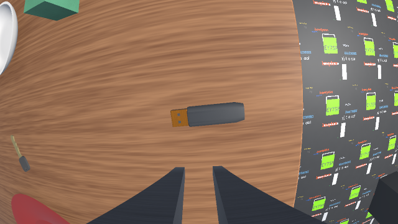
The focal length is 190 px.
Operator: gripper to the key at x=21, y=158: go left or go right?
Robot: left
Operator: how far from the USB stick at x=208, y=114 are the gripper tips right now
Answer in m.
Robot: approx. 0.039 metres
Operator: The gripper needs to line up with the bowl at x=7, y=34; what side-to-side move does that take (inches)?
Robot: left: 9.3 inches
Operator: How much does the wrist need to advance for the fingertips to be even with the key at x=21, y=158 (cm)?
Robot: approx. 5.4 centimetres
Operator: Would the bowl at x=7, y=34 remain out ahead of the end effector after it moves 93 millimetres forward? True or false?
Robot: false
